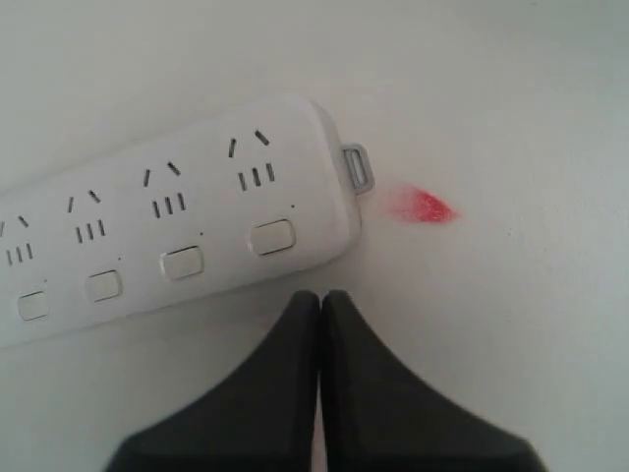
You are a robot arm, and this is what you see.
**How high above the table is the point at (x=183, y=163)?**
roughly 24 mm

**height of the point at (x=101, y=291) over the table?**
roughly 25 mm

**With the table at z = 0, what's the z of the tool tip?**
roughly 91 mm

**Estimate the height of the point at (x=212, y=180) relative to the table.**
roughly 25 mm

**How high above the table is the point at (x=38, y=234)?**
roughly 23 mm

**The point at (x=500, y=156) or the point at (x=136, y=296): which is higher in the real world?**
the point at (x=136, y=296)

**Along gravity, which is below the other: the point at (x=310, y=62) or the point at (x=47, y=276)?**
the point at (x=310, y=62)

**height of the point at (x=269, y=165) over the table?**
roughly 25 mm

